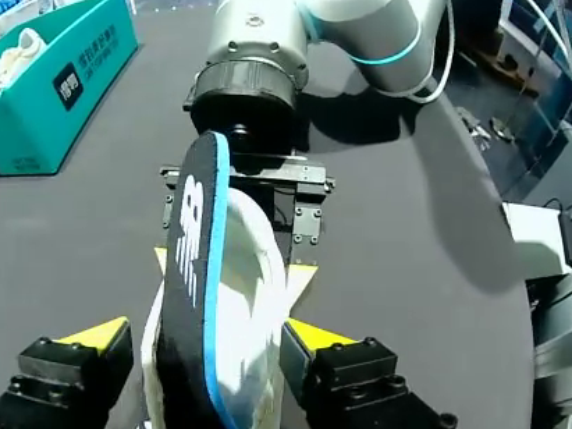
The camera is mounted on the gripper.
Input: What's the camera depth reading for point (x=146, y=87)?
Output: roughly 40.7 cm
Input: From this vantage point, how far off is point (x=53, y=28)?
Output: roughly 38.9 cm
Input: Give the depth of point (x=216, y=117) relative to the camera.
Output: roughly 16.7 cm
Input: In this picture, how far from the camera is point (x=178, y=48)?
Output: roughly 48.6 cm
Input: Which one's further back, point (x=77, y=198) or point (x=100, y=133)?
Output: point (x=100, y=133)
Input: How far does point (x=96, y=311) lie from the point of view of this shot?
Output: roughly 21.8 cm
